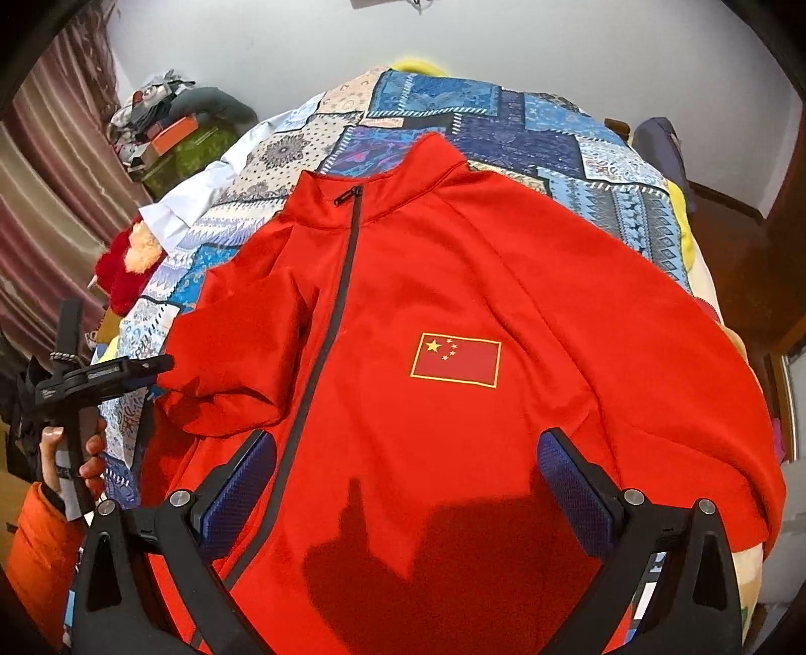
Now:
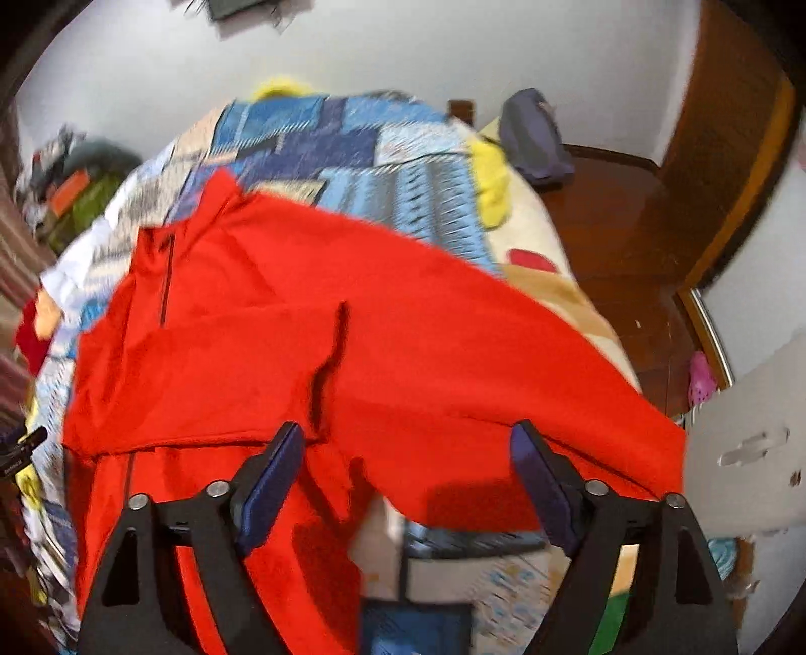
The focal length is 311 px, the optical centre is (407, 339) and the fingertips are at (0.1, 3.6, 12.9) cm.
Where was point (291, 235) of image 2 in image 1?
[540, 228]
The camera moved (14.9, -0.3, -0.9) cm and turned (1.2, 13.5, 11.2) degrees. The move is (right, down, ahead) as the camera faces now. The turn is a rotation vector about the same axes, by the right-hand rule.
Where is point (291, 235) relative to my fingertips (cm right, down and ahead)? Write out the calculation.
In image 1: (540, 228)
Lens distortion: too large to triangulate
Estimated depth ≈ 26.4 cm
Right of the camera ≈ -10.8 cm
Down from the camera ≈ -9.7 cm
Offset = (right, down, depth) − fingertips = (-10.8, -9.7, 26.4) − (0.1, 3.6, 12.9) = (-10.9, -13.3, 13.5) cm
Between the fingers? no
